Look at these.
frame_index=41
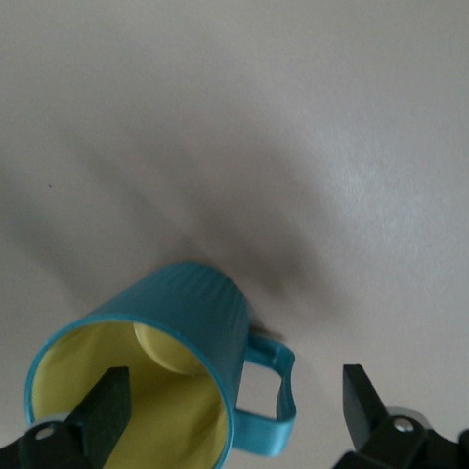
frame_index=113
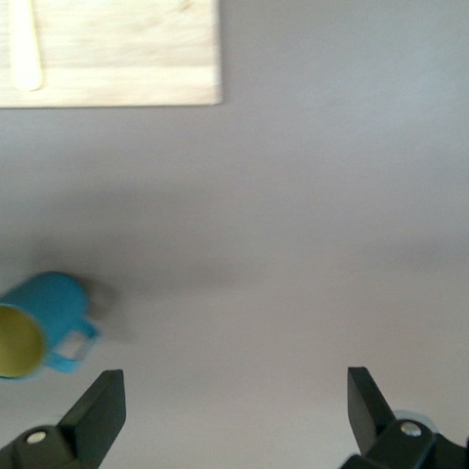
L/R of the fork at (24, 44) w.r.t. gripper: left
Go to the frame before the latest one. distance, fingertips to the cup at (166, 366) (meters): 0.08
